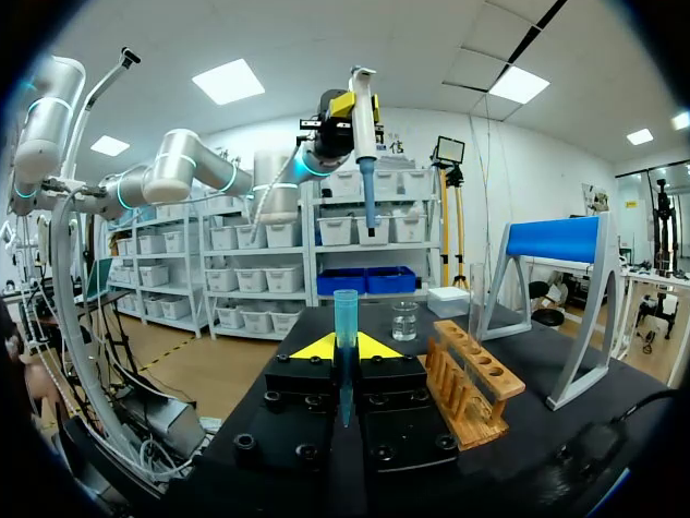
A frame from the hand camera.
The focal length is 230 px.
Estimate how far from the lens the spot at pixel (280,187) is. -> 0.45m.
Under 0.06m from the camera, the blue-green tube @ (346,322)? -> No.
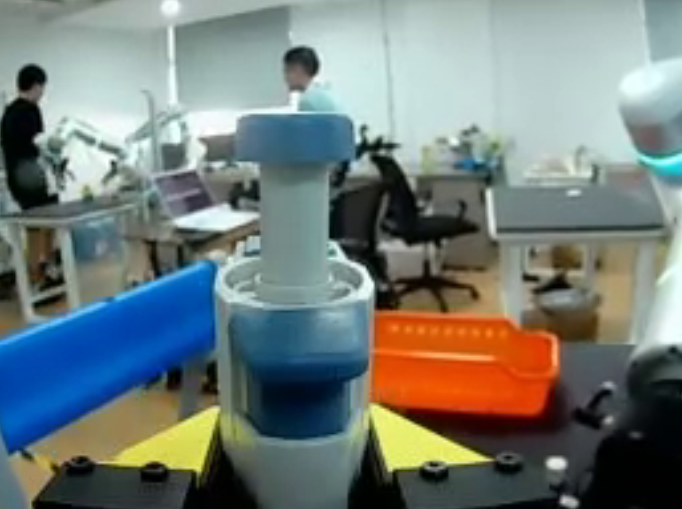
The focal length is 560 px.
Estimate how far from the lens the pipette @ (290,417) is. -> 0.09m.
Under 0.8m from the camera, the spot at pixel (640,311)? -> No.
